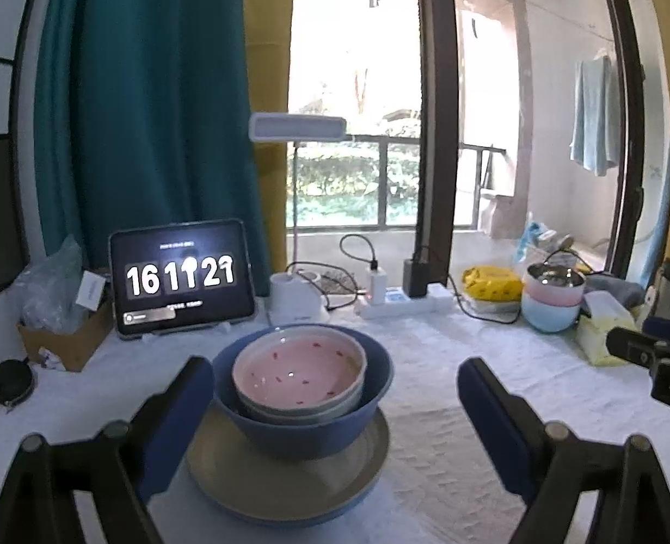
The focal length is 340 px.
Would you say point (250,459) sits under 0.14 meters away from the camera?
No
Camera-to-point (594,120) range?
1.315 meters
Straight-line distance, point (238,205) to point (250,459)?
0.420 meters
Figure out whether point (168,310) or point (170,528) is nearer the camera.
Point (170,528)
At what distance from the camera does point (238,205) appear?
0.562 meters
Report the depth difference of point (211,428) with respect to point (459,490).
0.049 meters
